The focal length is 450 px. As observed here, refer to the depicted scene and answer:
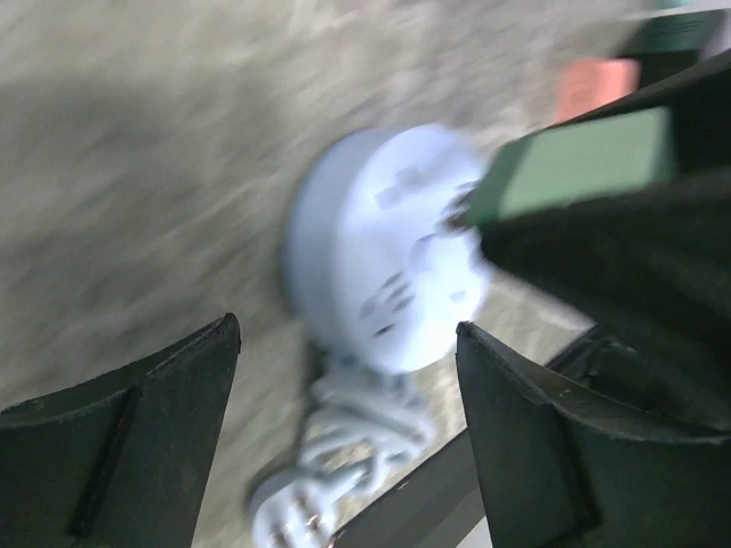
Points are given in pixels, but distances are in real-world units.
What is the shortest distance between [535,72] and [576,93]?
37 millimetres

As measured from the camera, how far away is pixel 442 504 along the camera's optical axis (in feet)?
1.073

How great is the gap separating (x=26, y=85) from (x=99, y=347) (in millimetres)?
74

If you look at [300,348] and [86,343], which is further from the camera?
[300,348]

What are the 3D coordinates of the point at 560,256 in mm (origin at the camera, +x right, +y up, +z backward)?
(43, 5, -98)

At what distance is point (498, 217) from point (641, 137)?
0.129 ft

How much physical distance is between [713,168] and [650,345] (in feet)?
0.174

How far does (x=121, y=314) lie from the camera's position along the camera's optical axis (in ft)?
0.452

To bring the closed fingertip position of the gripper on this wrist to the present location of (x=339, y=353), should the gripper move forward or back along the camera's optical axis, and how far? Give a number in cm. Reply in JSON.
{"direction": "forward", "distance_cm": 4.0}

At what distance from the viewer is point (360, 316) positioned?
0.531 ft

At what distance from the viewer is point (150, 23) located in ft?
0.400

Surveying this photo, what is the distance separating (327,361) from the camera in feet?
0.665

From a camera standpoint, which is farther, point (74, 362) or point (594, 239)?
point (74, 362)

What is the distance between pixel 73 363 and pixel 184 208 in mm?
57

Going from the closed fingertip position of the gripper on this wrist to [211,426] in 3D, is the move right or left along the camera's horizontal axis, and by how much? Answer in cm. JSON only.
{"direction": "left", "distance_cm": 3.7}

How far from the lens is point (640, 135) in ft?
0.349

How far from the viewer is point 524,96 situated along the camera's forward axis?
26.1 centimetres

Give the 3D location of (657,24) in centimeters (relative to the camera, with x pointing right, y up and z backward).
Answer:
(21.9, 18.8, -33.0)

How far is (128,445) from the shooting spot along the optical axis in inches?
3.20

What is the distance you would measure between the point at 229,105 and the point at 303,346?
101 mm

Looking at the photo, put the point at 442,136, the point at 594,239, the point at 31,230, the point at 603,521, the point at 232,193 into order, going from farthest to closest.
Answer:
the point at 442,136 > the point at 232,193 > the point at 31,230 > the point at 594,239 > the point at 603,521

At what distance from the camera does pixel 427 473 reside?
30.3cm

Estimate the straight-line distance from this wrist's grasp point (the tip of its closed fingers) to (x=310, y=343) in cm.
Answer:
5.2

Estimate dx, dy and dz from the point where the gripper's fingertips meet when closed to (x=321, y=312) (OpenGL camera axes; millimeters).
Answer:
(-10, 5, -17)

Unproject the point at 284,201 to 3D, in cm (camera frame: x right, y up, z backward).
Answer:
(-3.0, 2.8, -16.8)

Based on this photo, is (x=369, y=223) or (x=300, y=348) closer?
(x=369, y=223)

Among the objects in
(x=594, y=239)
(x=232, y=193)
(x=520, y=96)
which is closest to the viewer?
(x=594, y=239)
